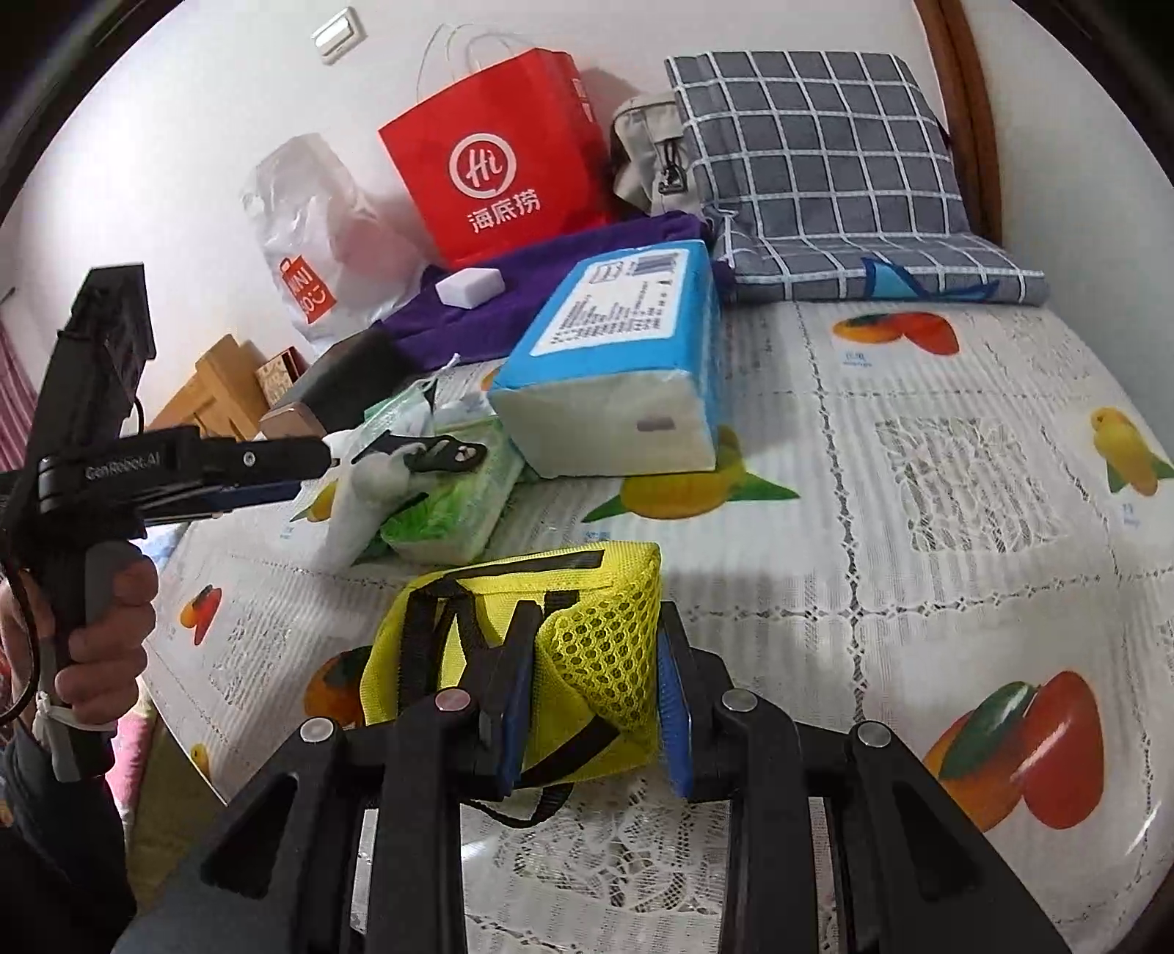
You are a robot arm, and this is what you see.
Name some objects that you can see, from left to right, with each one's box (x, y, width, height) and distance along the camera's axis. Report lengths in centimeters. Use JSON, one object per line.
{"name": "white plastic bag", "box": [242, 134, 184, 220], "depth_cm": 45.2}
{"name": "red paper bag", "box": [380, 48, 233, 221], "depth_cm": 39.3}
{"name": "green plastic package", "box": [380, 418, 144, 147], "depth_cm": 18.3}
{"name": "purple cloth", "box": [382, 211, 324, 160], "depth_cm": 35.6}
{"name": "white foam block", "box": [435, 267, 70, 42], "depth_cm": 44.1}
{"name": "blue tissue pack", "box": [488, 240, 236, 238], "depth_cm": 16.5}
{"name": "beige backpack", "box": [611, 92, 89, 124], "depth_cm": 40.5}

